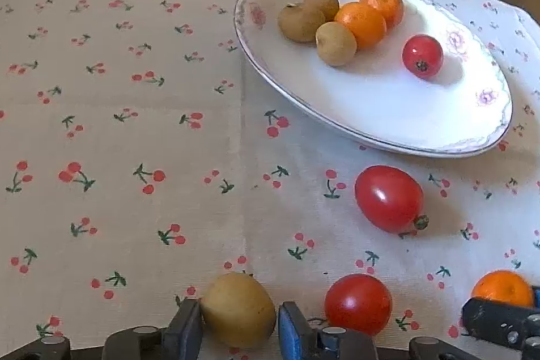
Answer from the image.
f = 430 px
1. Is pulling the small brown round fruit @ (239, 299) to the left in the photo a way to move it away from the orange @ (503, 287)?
yes
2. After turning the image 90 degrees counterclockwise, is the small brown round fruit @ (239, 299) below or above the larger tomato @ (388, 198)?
below
